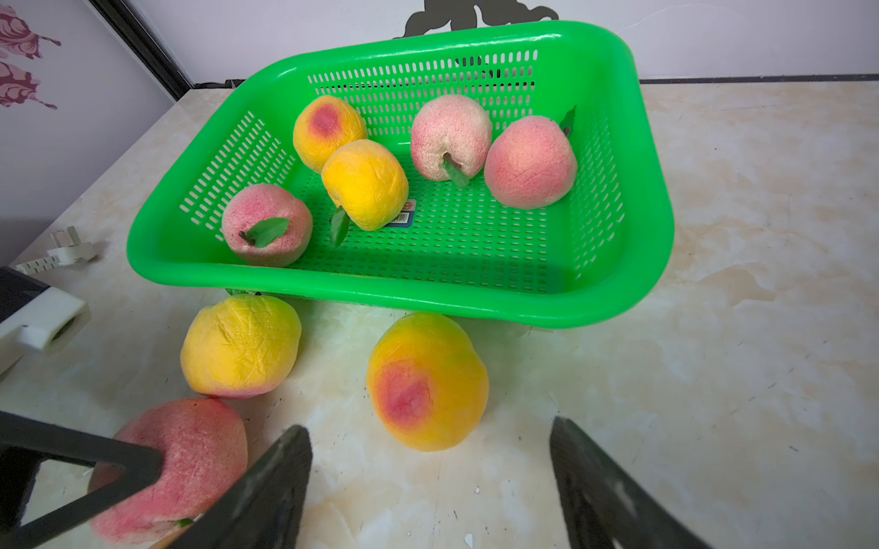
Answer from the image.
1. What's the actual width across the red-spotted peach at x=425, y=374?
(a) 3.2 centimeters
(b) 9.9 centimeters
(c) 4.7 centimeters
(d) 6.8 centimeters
(d)
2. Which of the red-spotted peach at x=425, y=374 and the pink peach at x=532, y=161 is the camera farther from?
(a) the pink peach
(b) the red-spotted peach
(a)
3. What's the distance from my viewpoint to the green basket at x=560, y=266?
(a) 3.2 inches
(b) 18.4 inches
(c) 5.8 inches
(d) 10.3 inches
(d)
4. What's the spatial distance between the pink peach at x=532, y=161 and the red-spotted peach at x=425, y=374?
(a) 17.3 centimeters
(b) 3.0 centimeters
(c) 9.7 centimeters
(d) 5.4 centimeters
(a)
